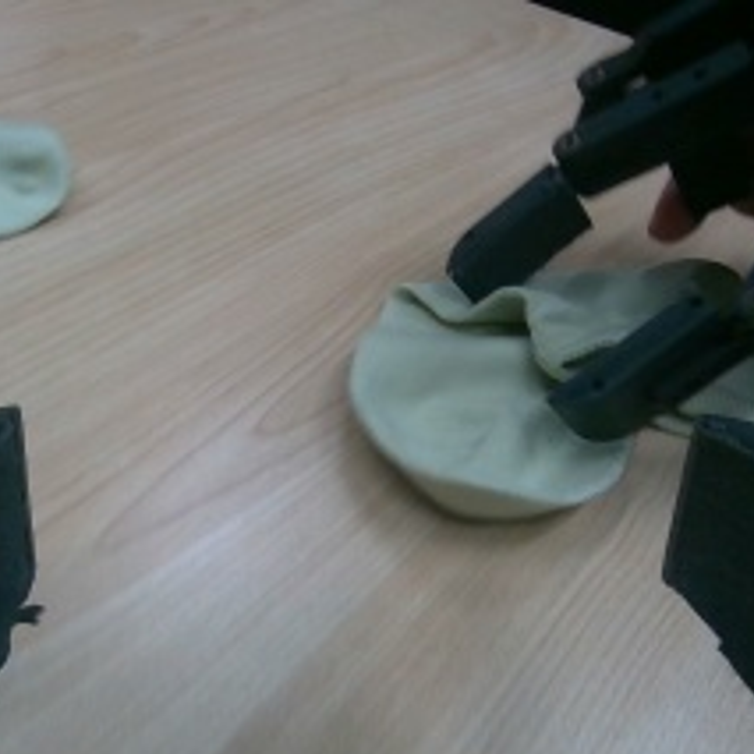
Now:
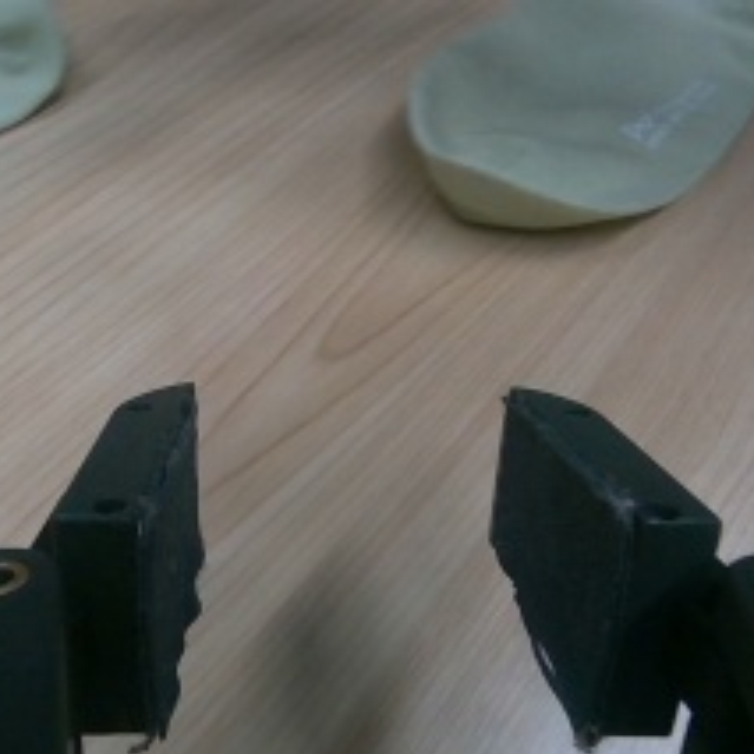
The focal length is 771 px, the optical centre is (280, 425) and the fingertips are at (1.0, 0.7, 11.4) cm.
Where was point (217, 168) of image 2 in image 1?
[188, 279]
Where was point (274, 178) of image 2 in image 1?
[235, 291]
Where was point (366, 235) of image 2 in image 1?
[308, 341]
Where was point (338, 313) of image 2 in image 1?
[275, 400]
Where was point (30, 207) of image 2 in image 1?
[24, 296]
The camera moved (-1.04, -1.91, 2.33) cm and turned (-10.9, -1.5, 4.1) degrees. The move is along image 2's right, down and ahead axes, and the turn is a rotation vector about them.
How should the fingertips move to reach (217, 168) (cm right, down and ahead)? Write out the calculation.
Match in image 1: (188, 279)
Lens distortion: small
Without the rotation = (188, 279) rotated by (10.9, 1.5, -4.1) degrees = (188, 127)
Disparity in y = 127 - 168 = -41 px
Pixels from centre = 127 - 425 = -298 px
Depth = (focal length · move down - pixels from centre · move ahead) / disparity = (771 · (-1.91) - (-298) · 2.33) / (-41) = (-1472.61 - (-694.34)) / (-41) = -778.27 / (-41) = 19.0 cm
Right of the camera = (x - centre x) · depth / focal length = (217 - 280) · 19.0 / 771 = -1.6 cm
Down from the camera = (y - centre y) · depth / focal length = (168 - 425) · 19.0 / 771 = -6.3 cm
Offset = (right, down, depth) - fingertips = (-1.6, -6.3, 19.0) - (1.0, 0.7, 11.4) = (-2.6, -7.0, 7.6) cm
Between the fingers? no
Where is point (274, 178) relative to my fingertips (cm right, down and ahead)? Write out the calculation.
Match in image 1: (235, 291)
Lens distortion: small
Without the rotation = (235, 291) rotated by (10.9, 1.5, -4.1) degrees = (238, 136)
Disparity in y = 136 - 178 = -42 px
Pixels from centre = 136 - 425 = -289 px
Depth = (focal length · move down - pixels from centre · move ahead) / disparity = (771 · (-1.91) - (-289) · 2.33) / (-42) = (-1472.61 - (-673.37)) / (-42) = -799.24 / (-42) = 19.0 cm
Right of the camera = (x - centre x) · depth / focal length = (274 - 280) · 19.0 / 771 = -0.1 cm
Down from the camera = (y - centre y) · depth / focal length = (178 - 425) · 19.0 / 771 = -6.1 cm
Offset = (right, down, depth) - fingertips = (-0.1, -6.1, 19.0) - (1.0, 0.7, 11.4) = (-1.1, -6.8, 7.6) cm
Between the fingers? no
